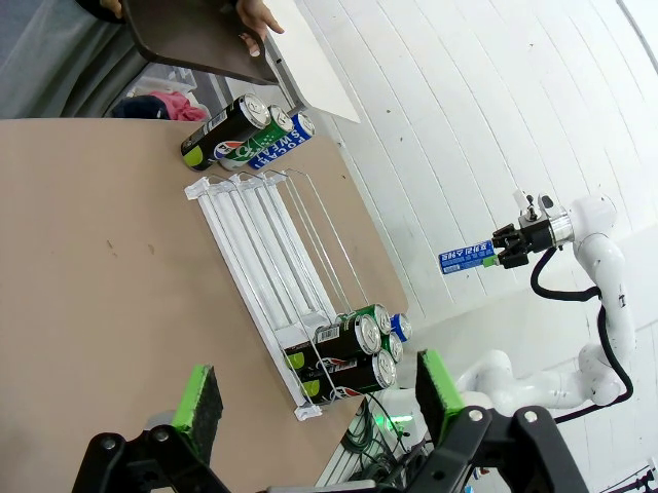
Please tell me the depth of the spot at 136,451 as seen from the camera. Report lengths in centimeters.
9.6 cm

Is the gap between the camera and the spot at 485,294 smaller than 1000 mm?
No

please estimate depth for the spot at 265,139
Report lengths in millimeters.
545 mm

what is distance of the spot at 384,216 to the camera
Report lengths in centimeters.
214.3 cm

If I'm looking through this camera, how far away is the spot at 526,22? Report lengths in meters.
1.560 m

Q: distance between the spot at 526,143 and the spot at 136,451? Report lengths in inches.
82.7 in

